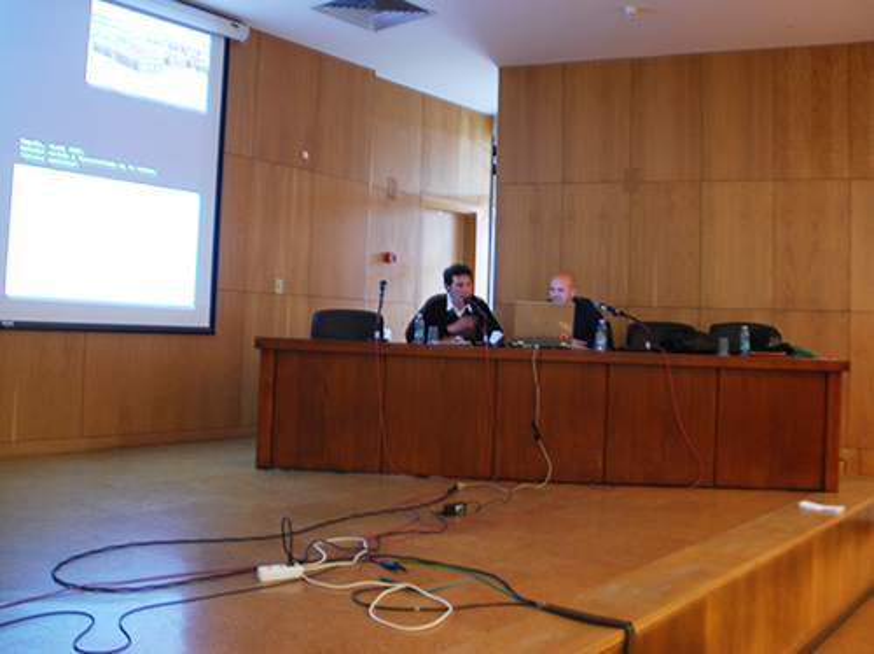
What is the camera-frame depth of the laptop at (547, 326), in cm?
411.3
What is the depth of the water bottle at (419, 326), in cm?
443.8
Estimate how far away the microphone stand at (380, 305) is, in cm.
425.4
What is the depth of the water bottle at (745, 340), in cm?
413.7
